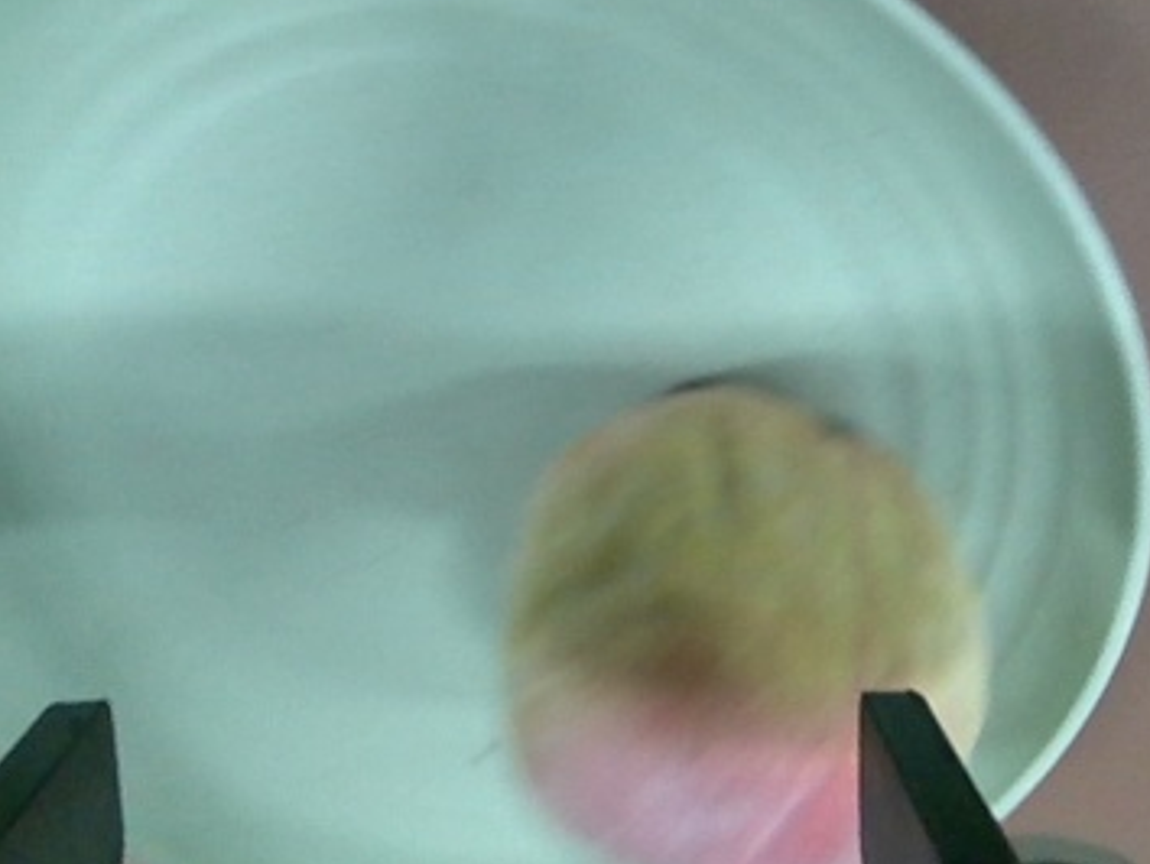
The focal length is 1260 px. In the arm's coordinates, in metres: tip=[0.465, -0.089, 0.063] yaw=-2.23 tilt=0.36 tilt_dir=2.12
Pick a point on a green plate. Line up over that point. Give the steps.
Green plate: pixel (293, 170)
Spot straight below the gripper: (527, 561)
Gap right in the picture ≈ -0.042 m
Gap up in the picture ≈ 0.050 m
Picture right, in the arm's axes = (cos(yaw), sin(yaw)) = (cos(-2.23), sin(-2.23)) = (-0.612, -0.790)
Picture up, in the arm's axes = (-sin(yaw), cos(yaw)) = (0.790, -0.612)
Move = gap right × picture right + gap up × picture up = -0.042 × (-0.612, -0.790) + 0.050 × (0.790, -0.612) = (0.065, 0.003) m
Goal = tip + move = (0.465, -0.089) + (0.065, 0.003) = (0.530, -0.086) m
Distance to move = √(0.065² + 0.003²) = 0.065 m
Lined up already (within 0.02 m)? 0.065 ≥ 0.02, so no
